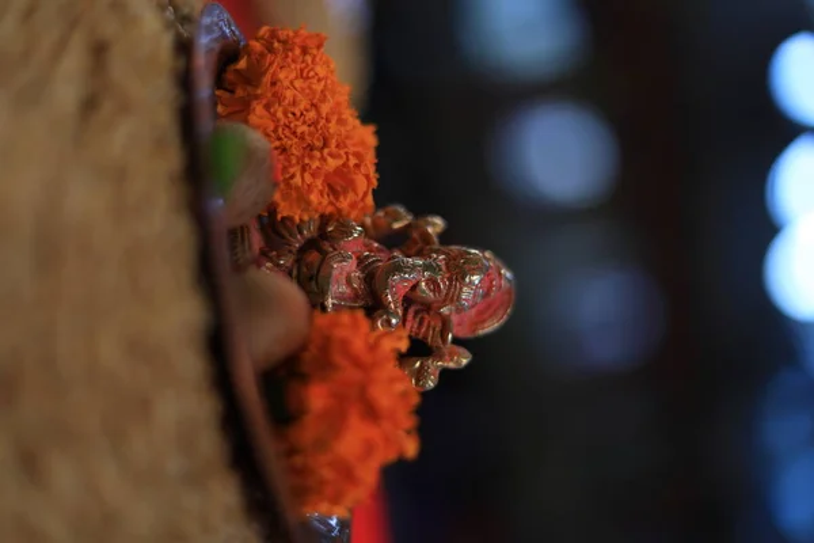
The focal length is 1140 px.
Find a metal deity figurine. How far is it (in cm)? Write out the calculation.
Location: (390, 280)
Edges: (235, 231), (506, 318)
Apparent span = √((506 − 235)² + (318 − 231)²) = 285 px
True span ≈ 7.2 cm
Depth = focal length × true span / apparent span = 1140 × 7.2 / 285 = 28.8 cm
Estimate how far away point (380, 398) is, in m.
0.230
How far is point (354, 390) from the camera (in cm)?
23.0
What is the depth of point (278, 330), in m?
0.231
